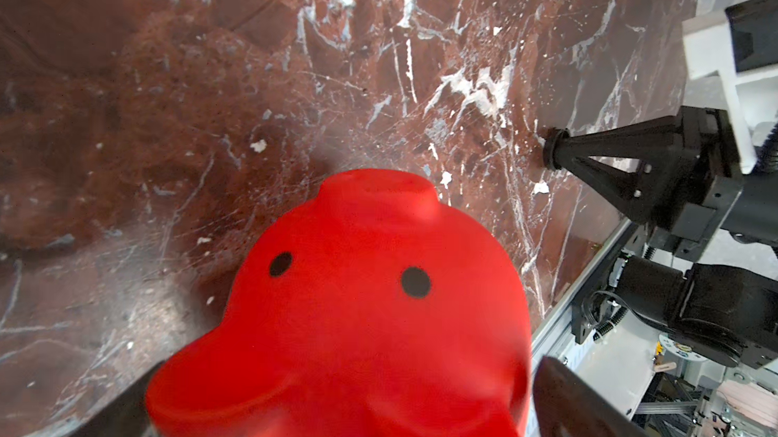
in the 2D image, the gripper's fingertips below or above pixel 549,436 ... Above.
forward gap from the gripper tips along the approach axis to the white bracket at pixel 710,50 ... 15 cm.
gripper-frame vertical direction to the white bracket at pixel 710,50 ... Up.
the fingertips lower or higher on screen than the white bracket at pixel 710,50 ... Lower.
